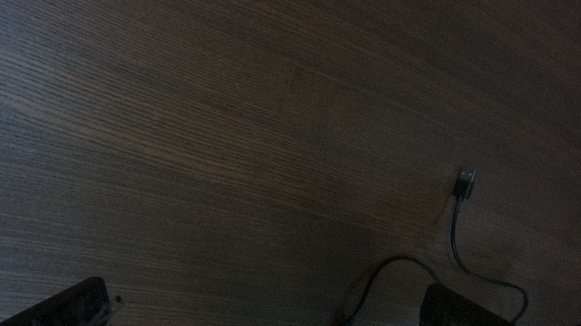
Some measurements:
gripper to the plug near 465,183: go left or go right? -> right
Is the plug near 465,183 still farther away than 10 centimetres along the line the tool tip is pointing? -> yep
